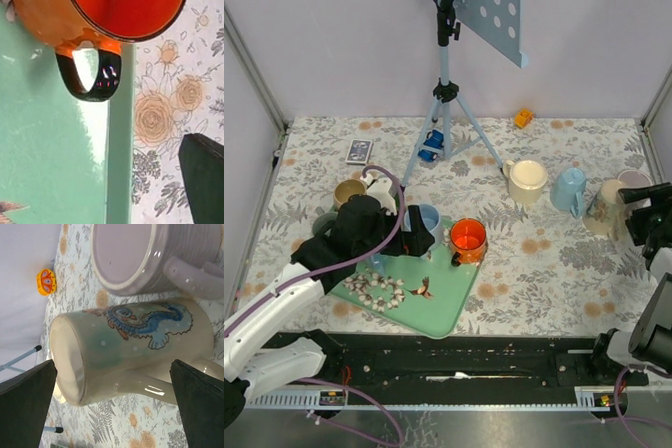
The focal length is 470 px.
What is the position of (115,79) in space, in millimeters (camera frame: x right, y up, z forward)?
(1, 19, 272)

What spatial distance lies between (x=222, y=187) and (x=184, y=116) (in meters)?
0.281

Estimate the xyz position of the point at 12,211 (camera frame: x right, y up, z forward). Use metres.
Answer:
(-0.068, -0.067, 0.318)

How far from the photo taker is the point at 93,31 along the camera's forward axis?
25.4 cm

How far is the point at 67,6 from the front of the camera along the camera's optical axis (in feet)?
0.822

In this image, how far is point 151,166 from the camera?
1.253ft

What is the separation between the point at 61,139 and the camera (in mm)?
336

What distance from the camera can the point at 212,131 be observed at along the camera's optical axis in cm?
41.4

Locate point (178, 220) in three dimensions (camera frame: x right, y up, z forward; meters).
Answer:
(0.052, -0.086, 0.396)

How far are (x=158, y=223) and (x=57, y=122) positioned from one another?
12.0 centimetres

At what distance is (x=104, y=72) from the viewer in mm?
268

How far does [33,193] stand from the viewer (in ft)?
1.070

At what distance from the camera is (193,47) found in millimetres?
403

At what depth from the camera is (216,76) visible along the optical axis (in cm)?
41.6

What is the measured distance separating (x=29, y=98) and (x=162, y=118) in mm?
117
